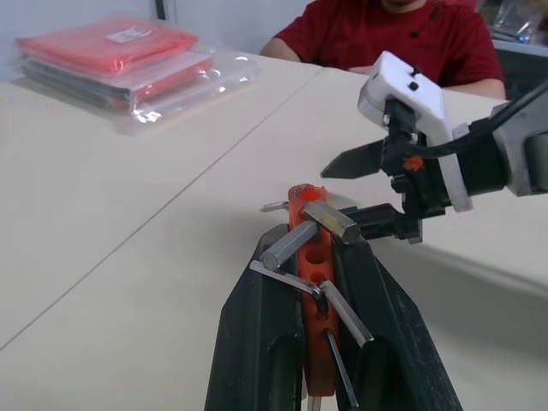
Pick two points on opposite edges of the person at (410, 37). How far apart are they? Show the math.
True size ≈ 50.6 cm
Opposite edges: (298, 17), (495, 53)
Apparent size = sqrt((495 - 298)^2 + (53 - 17)^2) = 200 px
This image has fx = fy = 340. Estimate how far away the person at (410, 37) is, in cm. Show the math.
Distance = focal length * true size / apparent size = 340 * 50.6 / 200 = 86.0 cm
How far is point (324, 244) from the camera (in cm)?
8.0
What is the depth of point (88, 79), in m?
0.415
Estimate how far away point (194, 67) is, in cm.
46.6
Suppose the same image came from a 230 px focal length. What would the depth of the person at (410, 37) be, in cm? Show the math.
Distance = focal length * true size / apparent size = 230 * 50.6 / 200 = 58.2 cm
